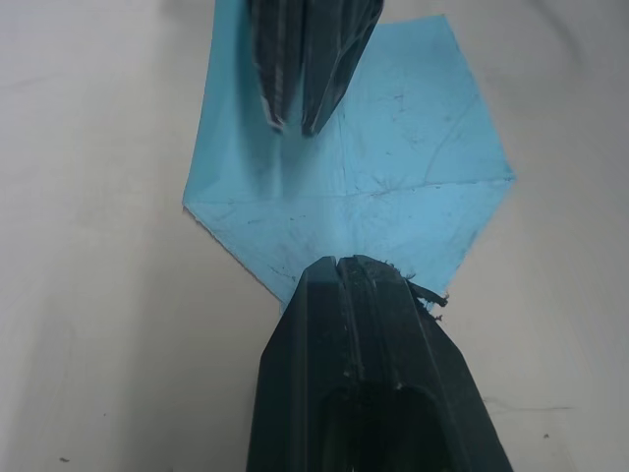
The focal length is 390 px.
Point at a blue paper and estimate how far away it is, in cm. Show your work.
Pixel: (405, 174)
Opposite edges: (196, 146), (511, 171)
Span in pixels = sqrt((511 - 196)**2 + (171 - 146)**2) = 316 px
Actual span ~ 10.0 cm
Depth = focal length * actual span / span in pixels = 390 * 10.0 / 316 = 12.3 cm
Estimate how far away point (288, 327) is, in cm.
6.7
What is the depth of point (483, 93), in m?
0.131
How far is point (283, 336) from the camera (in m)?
0.066
